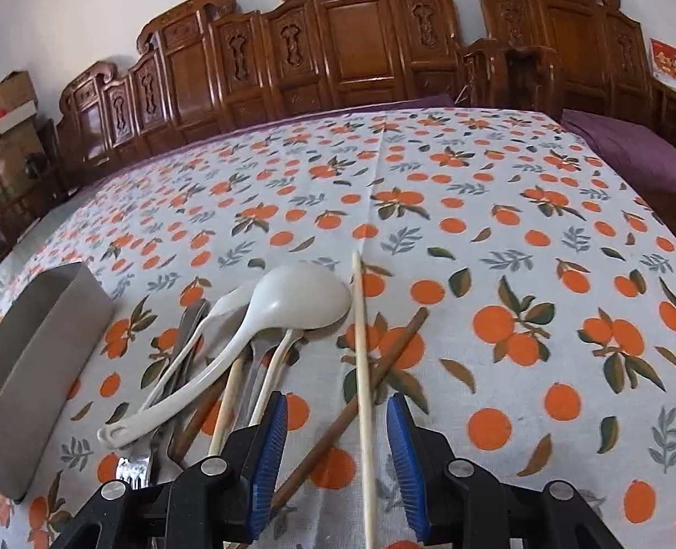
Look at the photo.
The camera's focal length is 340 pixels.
does the point at column 263, row 327 sit further than 11cm away from the lens
Answer yes or no.

yes

What's the range from the camera to the point at column 443, row 486, in cm?

6.7cm

Give me the range from the camera to the brown chopstick at column 384, row 359. (Unit: cm)

17.2cm

Distance of the white ladle spoon at column 301, row 301 from the lens, in cm?

18.5cm

As seen in the photo, which lies farther from the camera: the point at column 63, row 472 or the point at column 451, row 500?

the point at column 63, row 472

The fork at column 135, row 469 is less than 22cm from camera, true? Answer yes or no.

yes

Between the white ladle spoon at column 301, row 301 and the point at column 263, row 327, what's the distance, in cm?

2.5cm

